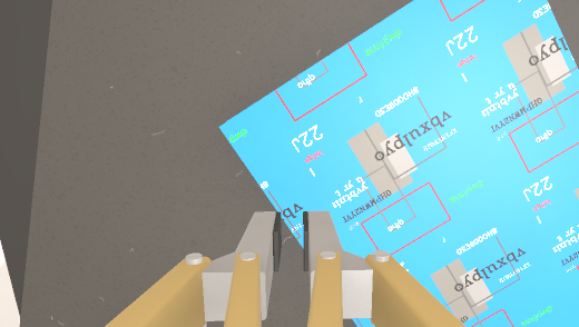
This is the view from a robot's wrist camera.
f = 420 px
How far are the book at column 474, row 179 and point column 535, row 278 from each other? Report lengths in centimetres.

Just about 6.5 centimeters.

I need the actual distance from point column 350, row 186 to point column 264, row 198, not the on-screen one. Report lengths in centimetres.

They're about 4.9 centimeters apart.

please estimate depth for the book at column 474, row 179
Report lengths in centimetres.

Somewhere near 19.6 centimeters.

